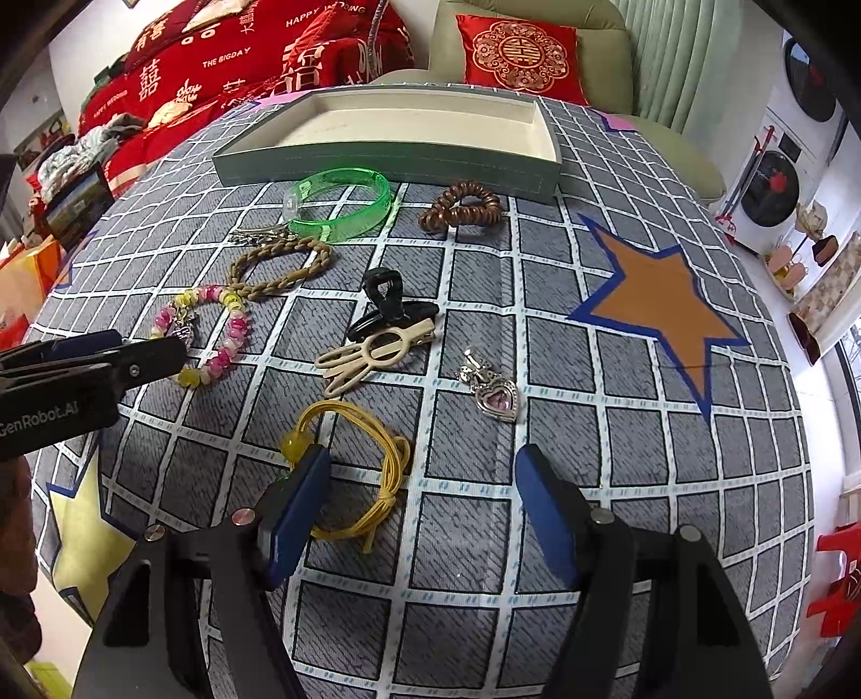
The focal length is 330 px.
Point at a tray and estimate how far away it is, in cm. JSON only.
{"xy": [431, 134], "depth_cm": 26.5}
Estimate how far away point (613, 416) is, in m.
0.131
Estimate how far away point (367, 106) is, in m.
0.320
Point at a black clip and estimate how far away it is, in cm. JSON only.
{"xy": [390, 301], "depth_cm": 14.3}
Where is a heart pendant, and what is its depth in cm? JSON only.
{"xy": [494, 397], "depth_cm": 13.4}
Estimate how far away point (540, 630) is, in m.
0.088
